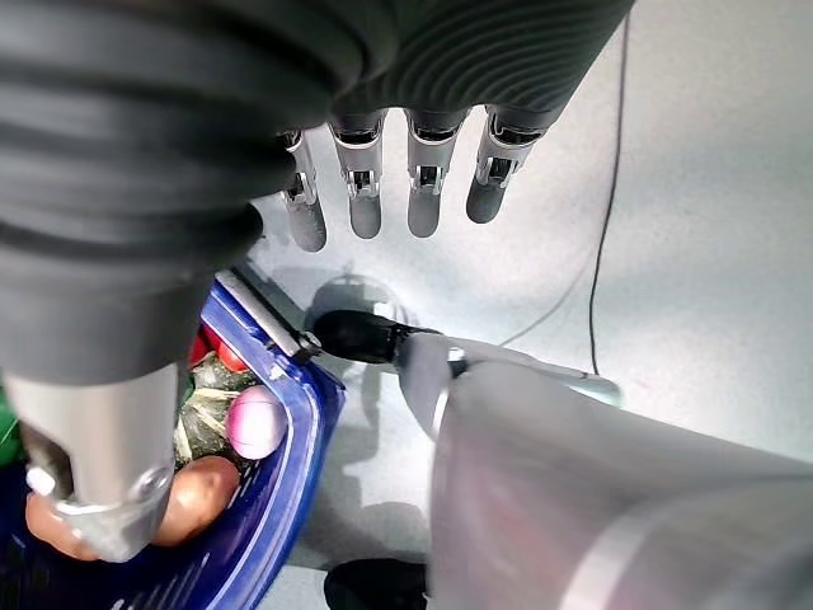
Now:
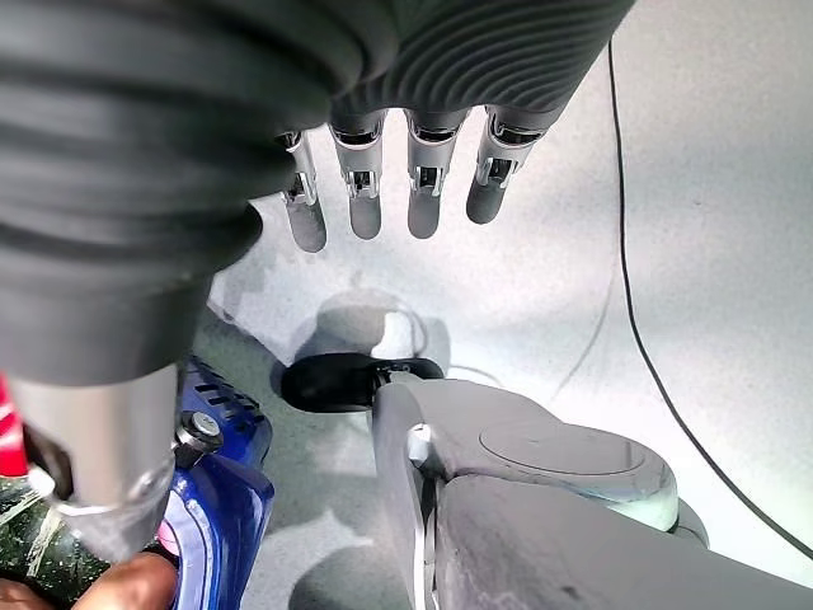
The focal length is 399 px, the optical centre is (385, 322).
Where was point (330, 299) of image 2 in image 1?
[356, 274]
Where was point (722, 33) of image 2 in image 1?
[727, 58]
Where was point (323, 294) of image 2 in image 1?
[350, 269]
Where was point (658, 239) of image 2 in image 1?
[650, 242]
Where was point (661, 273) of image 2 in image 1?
[649, 273]
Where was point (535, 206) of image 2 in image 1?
[543, 204]
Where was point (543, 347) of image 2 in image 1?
[539, 330]
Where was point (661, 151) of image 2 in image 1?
[660, 163]
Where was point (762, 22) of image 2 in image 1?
[766, 49]
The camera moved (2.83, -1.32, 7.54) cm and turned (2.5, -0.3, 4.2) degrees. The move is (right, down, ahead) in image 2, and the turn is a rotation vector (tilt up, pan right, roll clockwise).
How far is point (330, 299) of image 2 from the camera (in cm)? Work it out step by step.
In image 1: (356, 274)
Lens distortion: small
Corrected for the turn = (356, 274) rotated by (-2.5, 0.3, -4.2) degrees = (355, 294)
Shift in x = 355 - 330 = 25 px
Pixels from centre = 355 - 385 = -30 px
Depth = (focal length * move right - pixels from centre * move ahead) / shift = (399 * 2.83 - (-30) * 7.54) / 25 = (1129.17 - (-226.2)) / 25 = 1355.37 / 25 = 54.2 cm
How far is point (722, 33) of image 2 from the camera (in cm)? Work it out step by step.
In image 1: (727, 58)
Lens distortion: small
Corrected for the turn = (727, 58) rotated by (-2.5, 0.3, -4.2) degrees = (702, 58)
Shift in y = 58 - 33 = 25 px
Pixels from centre = 58 - 322 = -264 px
Depth = (focal length * move down - pixels from centre * move ahead) / shift = (399 * (-1.32) - (-264) * 7.54) / 25 = (-526.68 - (-1990.56)) / 25 = 1463.88 / 25 = 58.6 cm
